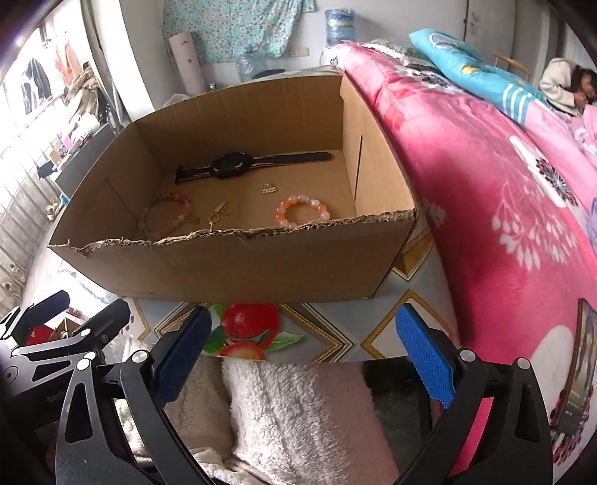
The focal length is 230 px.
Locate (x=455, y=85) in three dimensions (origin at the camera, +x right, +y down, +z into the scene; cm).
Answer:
(44.9, -47.2, 44.2)

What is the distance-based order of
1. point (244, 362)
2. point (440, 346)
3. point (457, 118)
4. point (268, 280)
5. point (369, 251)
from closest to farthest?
point (440, 346) → point (369, 251) → point (268, 280) → point (244, 362) → point (457, 118)

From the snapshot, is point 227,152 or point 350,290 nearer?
point 350,290

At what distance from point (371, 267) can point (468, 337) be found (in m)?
0.175

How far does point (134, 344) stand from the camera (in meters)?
0.189

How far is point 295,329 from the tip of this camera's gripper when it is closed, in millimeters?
61

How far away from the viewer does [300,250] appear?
11.2 cm

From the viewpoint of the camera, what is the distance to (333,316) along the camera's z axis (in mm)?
183

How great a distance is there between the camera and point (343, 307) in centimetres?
18.6

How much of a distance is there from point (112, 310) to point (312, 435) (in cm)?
18.2

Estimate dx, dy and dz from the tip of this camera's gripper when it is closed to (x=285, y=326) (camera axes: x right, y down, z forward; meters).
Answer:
(-0.016, 0.032, 0.052)

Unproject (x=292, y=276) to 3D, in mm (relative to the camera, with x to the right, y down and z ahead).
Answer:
(-7, 19, 139)

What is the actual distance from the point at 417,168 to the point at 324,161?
0.142 meters

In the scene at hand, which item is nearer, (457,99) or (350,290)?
(350,290)

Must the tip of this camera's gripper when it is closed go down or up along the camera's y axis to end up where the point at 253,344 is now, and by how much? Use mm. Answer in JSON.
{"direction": "down", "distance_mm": 47}

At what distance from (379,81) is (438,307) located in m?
0.500

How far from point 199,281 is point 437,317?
196 mm

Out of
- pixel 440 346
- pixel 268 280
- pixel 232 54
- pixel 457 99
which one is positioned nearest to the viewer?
pixel 440 346

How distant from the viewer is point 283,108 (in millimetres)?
246

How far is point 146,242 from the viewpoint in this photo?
10.2 cm

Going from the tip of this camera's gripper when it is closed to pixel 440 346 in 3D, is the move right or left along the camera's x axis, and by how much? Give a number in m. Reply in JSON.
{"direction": "right", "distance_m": 0.051}

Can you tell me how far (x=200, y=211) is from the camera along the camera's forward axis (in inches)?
10.17

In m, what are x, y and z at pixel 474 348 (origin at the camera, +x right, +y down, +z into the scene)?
(0.182, 0.112, 0.176)

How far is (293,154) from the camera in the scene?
29.9 centimetres

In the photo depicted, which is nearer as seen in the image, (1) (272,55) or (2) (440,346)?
(2) (440,346)

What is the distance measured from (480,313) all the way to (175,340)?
26.1 centimetres

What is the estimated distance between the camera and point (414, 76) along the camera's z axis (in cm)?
43.0
